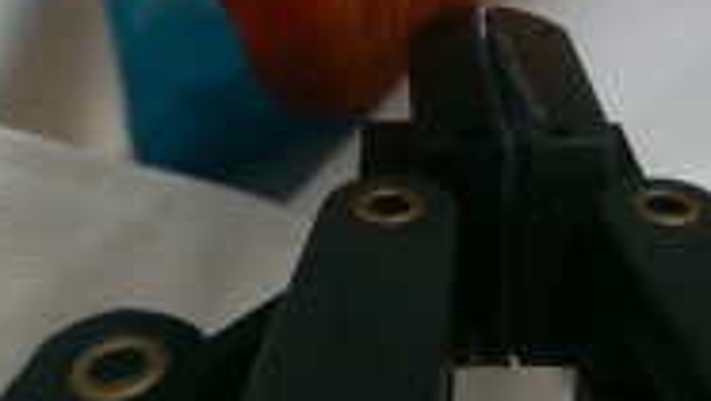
Pixel (502,97) or pixel (212,154): which one is nearer the camera?
Pixel (502,97).
How far from the camera would you say pixel (231,59) is? Measure in centimetres. Don't use digits.
Twelve centimetres.
Now find how far pixel (632,391) is from pixel (231,59). Measure in centimetres. Don't use digits.
Eight centimetres.
